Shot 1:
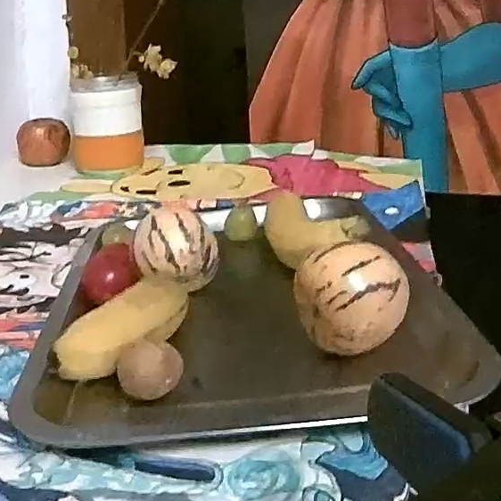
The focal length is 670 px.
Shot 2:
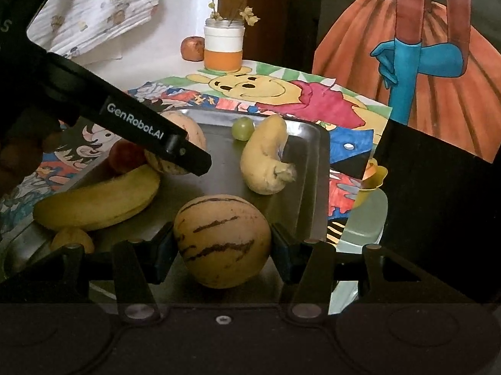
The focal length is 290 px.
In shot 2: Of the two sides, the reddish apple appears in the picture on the left.
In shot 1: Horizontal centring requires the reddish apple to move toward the right.
